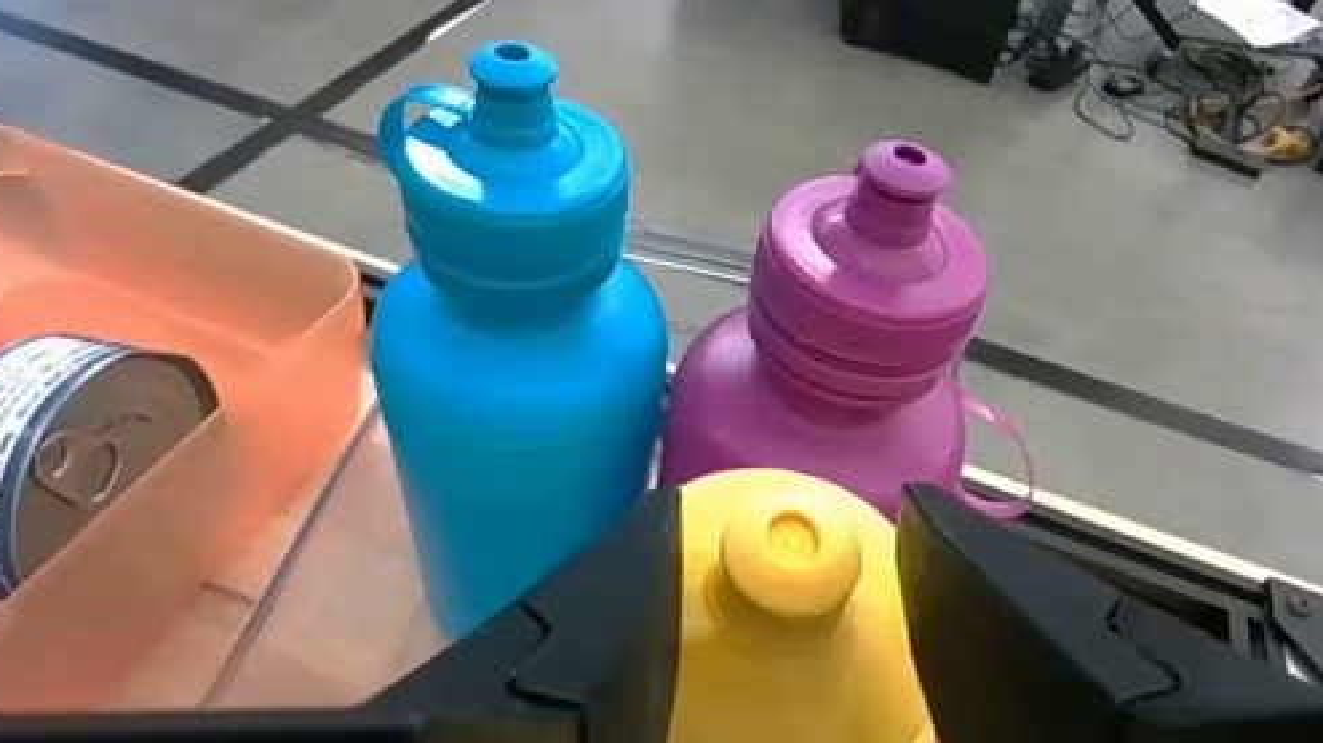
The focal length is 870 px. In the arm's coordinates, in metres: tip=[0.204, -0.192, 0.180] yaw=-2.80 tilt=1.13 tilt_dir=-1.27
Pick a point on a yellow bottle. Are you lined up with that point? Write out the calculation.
Yellow bottle: pixel (784, 648)
Going straight down, the gripper lands at: (809, 533)
Error right in the image ≈ -0.004 m
Error up in the image ≈ -0.014 m
Image right, in the arm's axes = (cos(yaw), sin(yaw)) = (cos(-2.80), sin(-2.80)) = (-0.942, -0.335)
Image up, in the arm's axes = (-sin(yaw), cos(yaw)) = (0.335, -0.942)
Move = error right × image right + error up × image up = -0.004 × (-0.942, -0.335) + (-0.014) × (0.335, -0.942) = (-0.001, 0.015) m
Goal = tip + move = (0.204, -0.192) + (-0.001, 0.015) = (0.203, -0.177) m
Distance to move = √((-0.001)² + 0.015²) = 0.015 m
Lined up (within 0.02 m)? 0.015 < 0.02, so yes
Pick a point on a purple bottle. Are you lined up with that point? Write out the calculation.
Purple bottle: pixel (851, 338)
Going straight down, the gripper lands at: (809, 533)
Error right in the image ≈ 0.015 m
Error up in the image ≈ 0.060 m
Image right, in the arm's axes = (cos(yaw), sin(yaw)) = (cos(-2.80), sin(-2.80)) = (-0.942, -0.335)
Image up, in the arm's axes = (-sin(yaw), cos(yaw)) = (0.335, -0.942)
Move = error right × image right + error up × image up = 0.015 × (-0.942, -0.335) + 0.060 × (0.335, -0.942) = (0.006, -0.062) m
Goal = tip + move = (0.204, -0.192) + (0.006, -0.062) = (0.210, -0.254) m
Distance to move = √(0.006² + (-0.062)²) = 0.062 m
Lined up (within 0.02 m)? 0.062 ≥ 0.02, so no
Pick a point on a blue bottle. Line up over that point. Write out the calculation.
Blue bottle: pixel (517, 370)
Going straight down, the gripper lands at: (809, 533)
Error right in the image ≈ -0.053 m
Error up in the image ≈ 0.073 m
Image right, in the arm's axes = (cos(yaw), sin(yaw)) = (cos(-2.80), sin(-2.80)) = (-0.942, -0.335)
Image up, in the arm's axes = (-sin(yaw), cos(yaw)) = (0.335, -0.942)
Move = error right × image right + error up × image up = -0.053 × (-0.942, -0.335) + 0.073 × (0.335, -0.942) = (0.074, -0.051) m
Goal = tip + move = (0.204, -0.192) + (0.074, -0.051) = (0.278, -0.243) m
Distance to move = √(0.074² + (-0.051)²) = 0.090 m
Lined up to begin with (within 0.02 m)? 0.090 ≥ 0.02, so no
